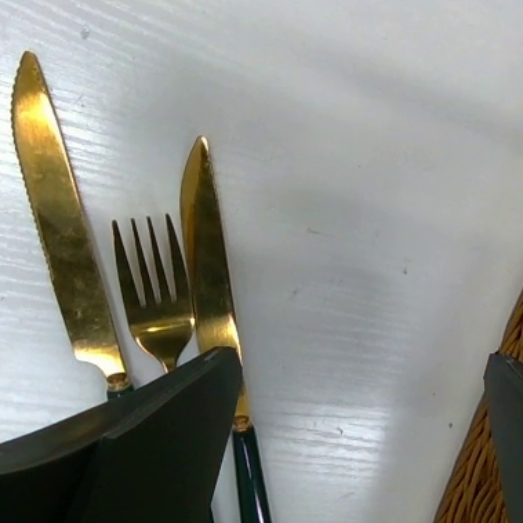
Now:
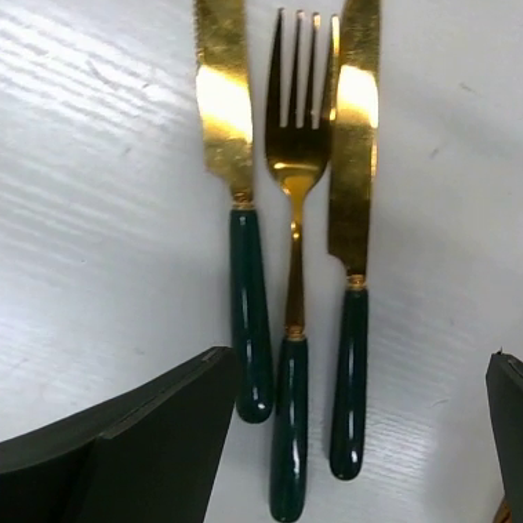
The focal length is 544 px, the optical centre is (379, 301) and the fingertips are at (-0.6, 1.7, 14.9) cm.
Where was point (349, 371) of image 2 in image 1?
[252, 496]
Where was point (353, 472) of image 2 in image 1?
out of view
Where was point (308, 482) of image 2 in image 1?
out of view
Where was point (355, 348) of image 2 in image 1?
[251, 476]
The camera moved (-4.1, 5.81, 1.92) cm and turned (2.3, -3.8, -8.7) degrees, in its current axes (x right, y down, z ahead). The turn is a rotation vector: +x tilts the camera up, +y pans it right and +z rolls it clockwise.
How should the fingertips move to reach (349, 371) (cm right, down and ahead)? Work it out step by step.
Match in image 1: (252, 496)
Lens distortion: small
Without the rotation = (252, 496) rotated by (-2.3, 3.8, 8.7) degrees = (258, 499)
Parallax in y = 499 - 371 = 128 px
Pixels from centre = 499 - 301 = 198 px
Depth = (focal length × move down - pixels from centre × move ahead) / parallax = (544 × 5.81 - 198 × 1.92) / 128 = (3160.64 - 380.16) / 128 = 2780.48 / 128 = 21.7 cm
Right of the camera = (x - centre x) × depth / focal length = (349 - 379) × 21.7 / 544 = -1.2 cm
Down from the camera = (y - centre y) × depth / focal length = (371 - 301) × 21.7 / 544 = 2.8 cm
Offset = (right, down, depth) - fingertips = (-1.2, 2.8, 21.7) - (-0.6, 1.7, 14.9) = (-0.6, 1.1, 6.8) cm
Between the fingers? no
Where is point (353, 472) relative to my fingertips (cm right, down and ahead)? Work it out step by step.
Match in image 1: out of view, so can't triangulate
Depth by eye ≈ 22.3 cm
Right of the camera = (x - centre x) × depth / focal length = (353 - 379) × 22.3 / 544 = -1.1 cm
Down from the camera = (y - centre y) × depth / focal length = (472 - 301) × 22.3 / 544 = 7.0 cm
Offset = (right, down, depth) - fingertips = (-1.1, 7.0, 22.3) - (-0.6, 1.7, 14.9) = (-0.5, 5.3, 7.4) cm
Between the fingers? no
